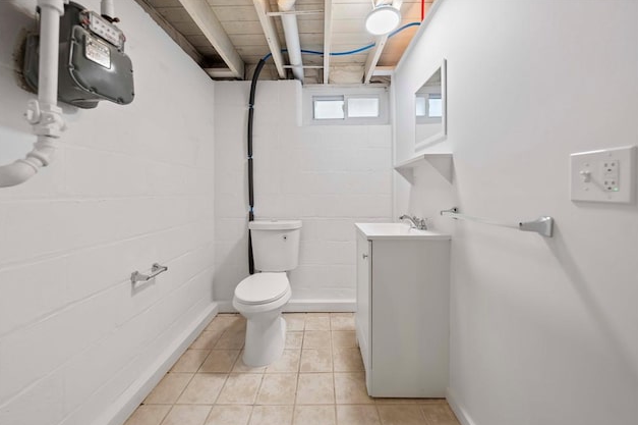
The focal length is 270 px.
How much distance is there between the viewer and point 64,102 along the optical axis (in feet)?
3.38

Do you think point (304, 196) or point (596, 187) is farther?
point (304, 196)

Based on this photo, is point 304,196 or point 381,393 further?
point 304,196

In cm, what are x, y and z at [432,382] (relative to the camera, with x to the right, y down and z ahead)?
(60, 90, 142)

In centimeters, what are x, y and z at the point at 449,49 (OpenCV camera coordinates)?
(66, -83, 137)

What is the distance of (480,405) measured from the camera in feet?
3.69

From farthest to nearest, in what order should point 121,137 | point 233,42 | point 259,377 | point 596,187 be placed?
1. point 233,42
2. point 259,377
3. point 121,137
4. point 596,187

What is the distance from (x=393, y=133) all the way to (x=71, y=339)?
2439 mm

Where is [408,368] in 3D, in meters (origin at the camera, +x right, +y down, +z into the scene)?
(0.47, 0.82, 1.42)

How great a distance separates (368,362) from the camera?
1.44 meters

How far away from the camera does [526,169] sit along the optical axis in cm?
85

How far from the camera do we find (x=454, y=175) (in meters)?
1.33

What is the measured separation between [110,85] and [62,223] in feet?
1.84

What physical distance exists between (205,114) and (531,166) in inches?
88.7

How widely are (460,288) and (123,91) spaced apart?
5.70 ft

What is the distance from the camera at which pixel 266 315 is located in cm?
168

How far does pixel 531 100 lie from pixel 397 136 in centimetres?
152

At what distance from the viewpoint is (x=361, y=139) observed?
2.45m

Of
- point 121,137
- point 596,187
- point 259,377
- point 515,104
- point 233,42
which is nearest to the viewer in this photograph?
point 596,187

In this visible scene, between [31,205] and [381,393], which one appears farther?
[381,393]

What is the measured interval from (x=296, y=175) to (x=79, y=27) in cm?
168

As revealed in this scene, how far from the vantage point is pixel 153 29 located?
155 centimetres

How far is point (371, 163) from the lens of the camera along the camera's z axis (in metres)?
2.46
